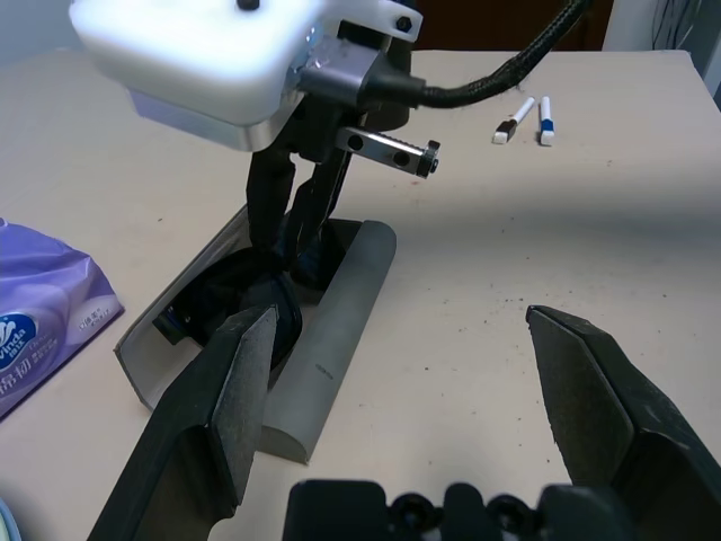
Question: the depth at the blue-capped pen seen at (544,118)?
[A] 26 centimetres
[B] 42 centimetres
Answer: B

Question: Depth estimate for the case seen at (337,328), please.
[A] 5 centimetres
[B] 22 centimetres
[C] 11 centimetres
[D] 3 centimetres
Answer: B

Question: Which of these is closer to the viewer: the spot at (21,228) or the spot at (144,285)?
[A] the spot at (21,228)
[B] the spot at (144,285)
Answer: A

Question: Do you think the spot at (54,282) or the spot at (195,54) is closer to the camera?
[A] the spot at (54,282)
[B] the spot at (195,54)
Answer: B

